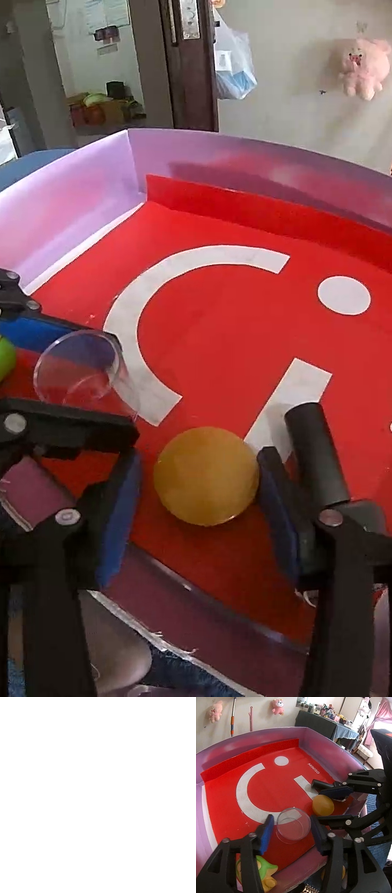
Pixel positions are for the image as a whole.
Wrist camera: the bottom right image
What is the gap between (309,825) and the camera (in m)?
0.100

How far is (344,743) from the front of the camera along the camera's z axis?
165.3 centimetres

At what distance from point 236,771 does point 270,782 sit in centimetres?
7.8

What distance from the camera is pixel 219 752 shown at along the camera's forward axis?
4.76 inches

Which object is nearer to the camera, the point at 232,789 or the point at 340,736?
the point at 232,789

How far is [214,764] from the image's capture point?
12.8 cm

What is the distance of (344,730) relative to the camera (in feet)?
3.098

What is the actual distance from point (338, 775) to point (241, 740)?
8.91 inches

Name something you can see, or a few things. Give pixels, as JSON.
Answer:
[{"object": "clear plastic cup", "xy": [293, 825]}, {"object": "green-and-yellow toy", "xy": [263, 873]}]

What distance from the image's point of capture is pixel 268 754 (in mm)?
197

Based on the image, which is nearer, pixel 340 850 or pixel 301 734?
pixel 340 850

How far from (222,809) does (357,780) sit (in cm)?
22.3

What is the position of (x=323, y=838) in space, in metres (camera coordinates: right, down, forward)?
(0.026, 0.038, 0.071)

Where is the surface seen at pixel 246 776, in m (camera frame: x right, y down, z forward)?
(-0.091, -0.036, 0.158)

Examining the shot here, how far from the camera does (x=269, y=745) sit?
0.184 metres

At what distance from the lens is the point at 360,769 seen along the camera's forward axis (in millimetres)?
150

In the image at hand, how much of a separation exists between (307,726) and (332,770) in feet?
4.057

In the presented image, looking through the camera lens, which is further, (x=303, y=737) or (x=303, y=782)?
(x=303, y=737)
